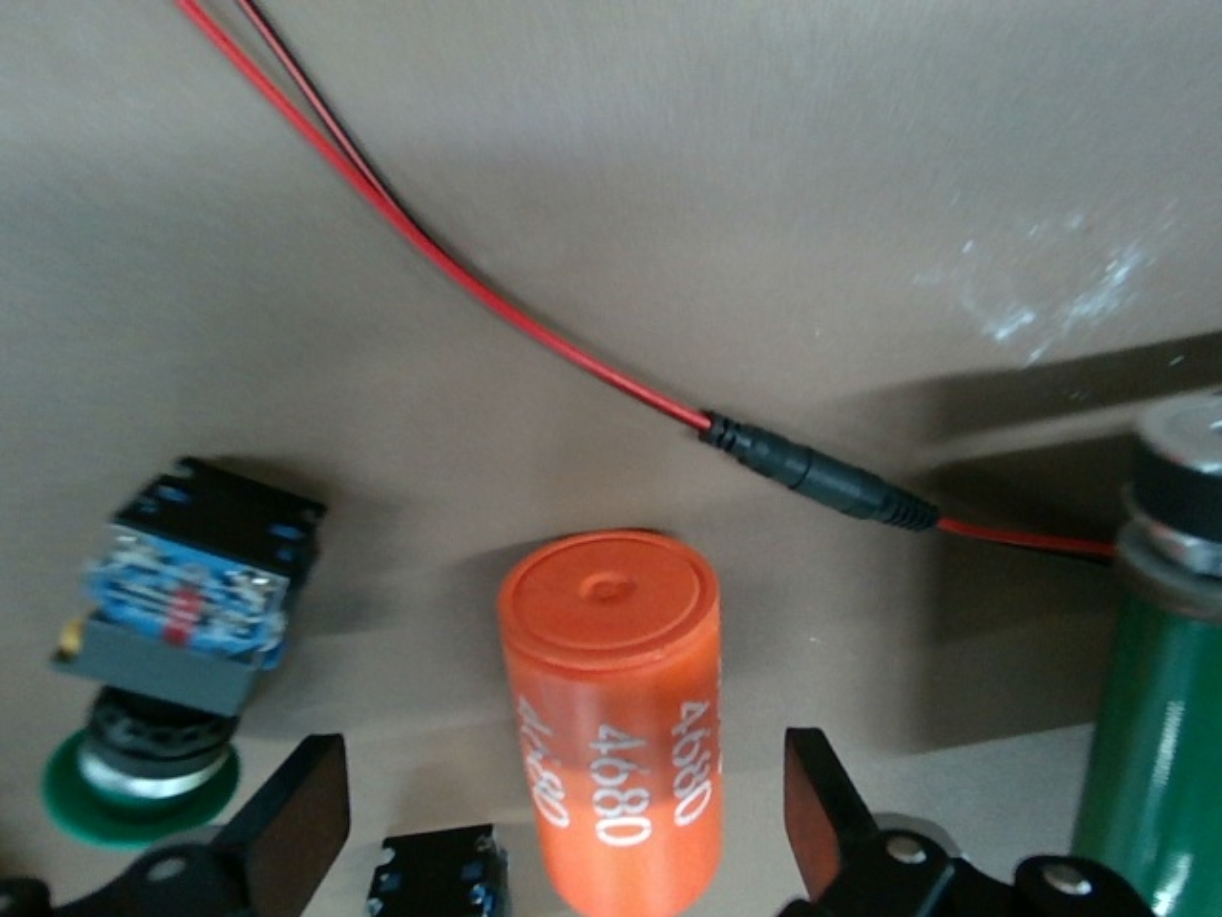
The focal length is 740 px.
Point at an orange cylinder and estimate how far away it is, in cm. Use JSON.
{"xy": [611, 717], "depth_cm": 14.0}
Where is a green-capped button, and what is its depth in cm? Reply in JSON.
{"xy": [168, 660], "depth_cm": 14.7}
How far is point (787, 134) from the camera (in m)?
0.139
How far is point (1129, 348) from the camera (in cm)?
16.3
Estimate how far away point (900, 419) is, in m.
0.167
